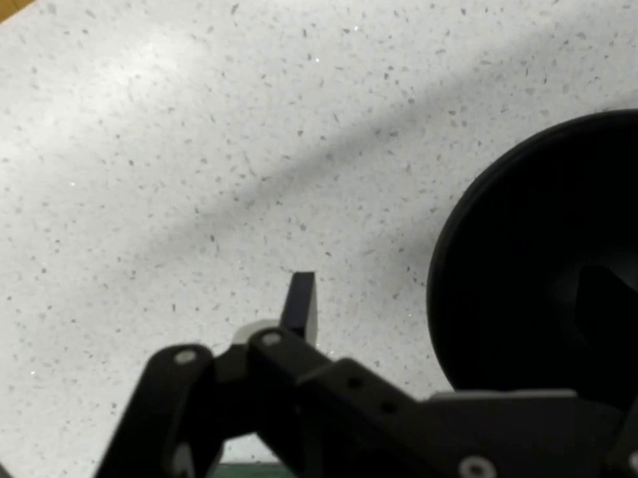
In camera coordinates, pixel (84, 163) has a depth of 8.8 in.
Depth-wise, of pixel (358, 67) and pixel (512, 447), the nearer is pixel (512, 447).
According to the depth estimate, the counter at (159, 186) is 8.8 in from the camera.
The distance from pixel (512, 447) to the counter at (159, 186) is 7.3 in.
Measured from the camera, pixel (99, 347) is 9.8 in away.
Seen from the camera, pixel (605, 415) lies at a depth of 3.4 in.
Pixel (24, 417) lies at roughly 10.3 in from the camera.
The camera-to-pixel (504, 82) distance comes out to 7.9 in.
